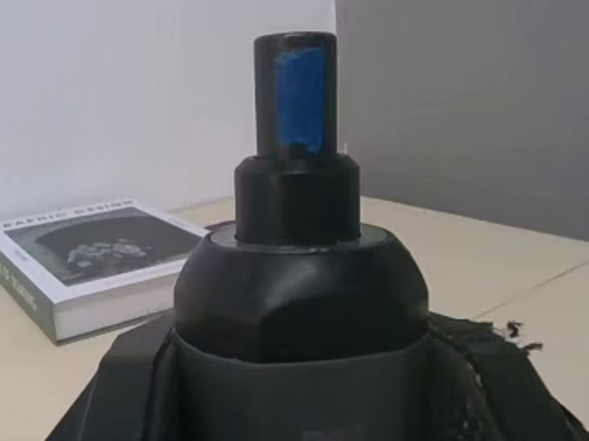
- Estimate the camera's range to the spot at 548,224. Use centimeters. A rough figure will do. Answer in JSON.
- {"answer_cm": 70}
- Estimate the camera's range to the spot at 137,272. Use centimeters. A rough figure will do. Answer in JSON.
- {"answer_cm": 44}
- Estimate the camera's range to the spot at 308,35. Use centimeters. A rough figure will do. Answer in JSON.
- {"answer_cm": 8}
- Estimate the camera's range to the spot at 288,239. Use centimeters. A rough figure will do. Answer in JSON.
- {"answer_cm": 8}
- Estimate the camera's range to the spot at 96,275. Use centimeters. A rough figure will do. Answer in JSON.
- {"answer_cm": 44}
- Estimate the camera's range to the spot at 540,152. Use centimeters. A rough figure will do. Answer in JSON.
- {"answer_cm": 69}
